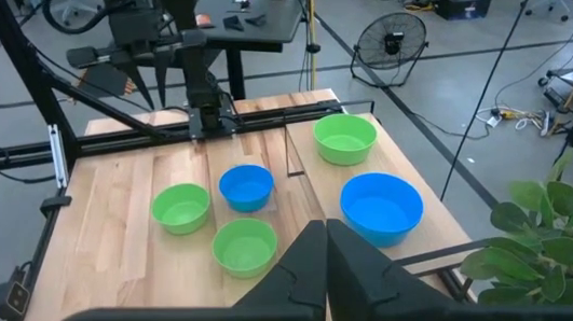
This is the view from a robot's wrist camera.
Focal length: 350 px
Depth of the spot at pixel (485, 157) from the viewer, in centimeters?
220.9 cm
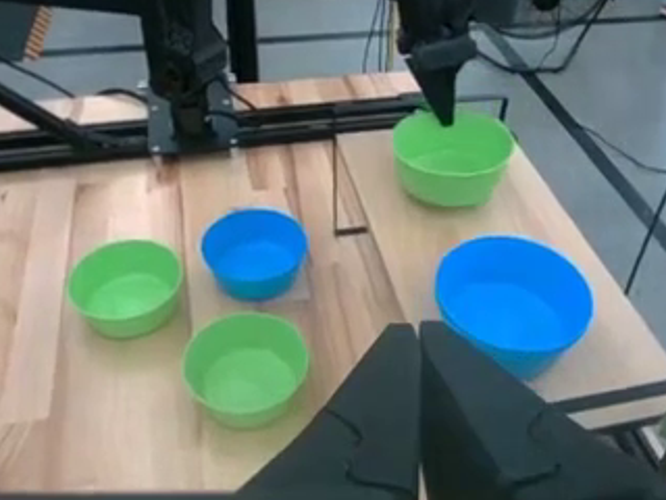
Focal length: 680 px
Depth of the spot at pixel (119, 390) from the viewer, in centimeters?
67.2 cm
